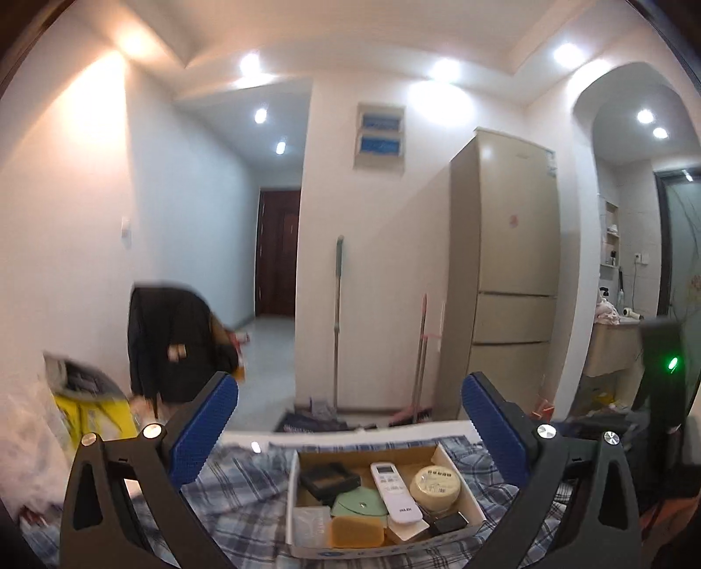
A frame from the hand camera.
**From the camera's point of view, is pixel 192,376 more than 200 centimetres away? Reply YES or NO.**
NO

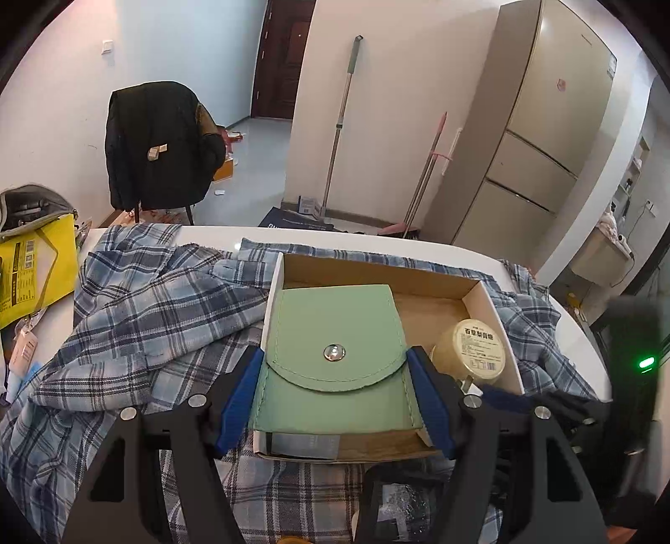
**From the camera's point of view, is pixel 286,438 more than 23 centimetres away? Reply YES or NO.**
NO

